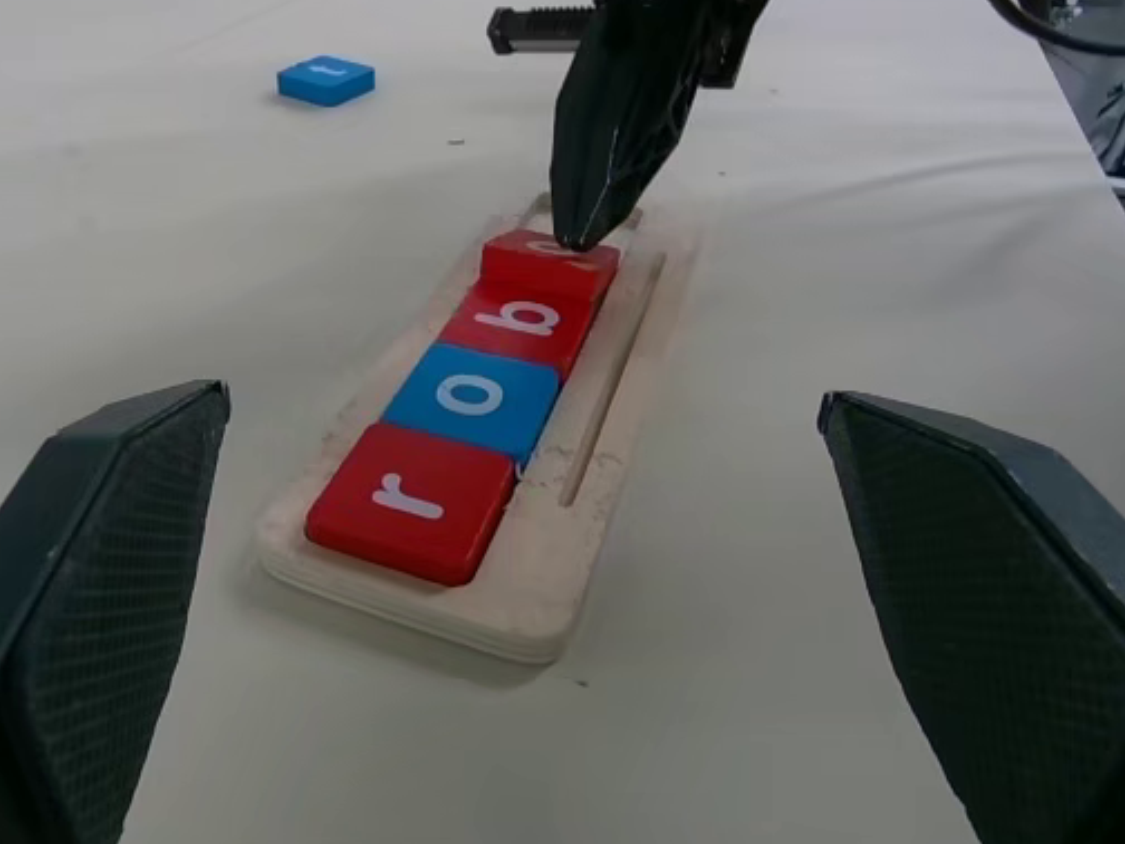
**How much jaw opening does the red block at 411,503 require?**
0.034 m, roughly.

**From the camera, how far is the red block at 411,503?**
It's 0.176 m away.

